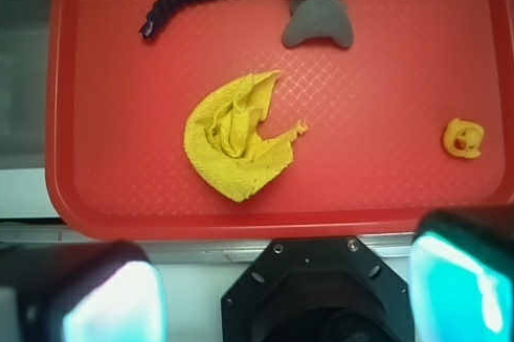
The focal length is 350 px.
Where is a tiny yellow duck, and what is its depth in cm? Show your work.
Position in the image: (463, 138)
Edge pixels: (458, 157), (468, 120)
Span in pixels = √((468 - 458)² + (157 - 120)²) = 38 px
Actual span ≈ 3.3 cm
Distance = focal length × actual span / span in pixels = 350 × 3.3 / 38 = 30.4 cm
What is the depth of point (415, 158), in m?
0.30
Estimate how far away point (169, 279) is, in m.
0.29
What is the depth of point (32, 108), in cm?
30.4
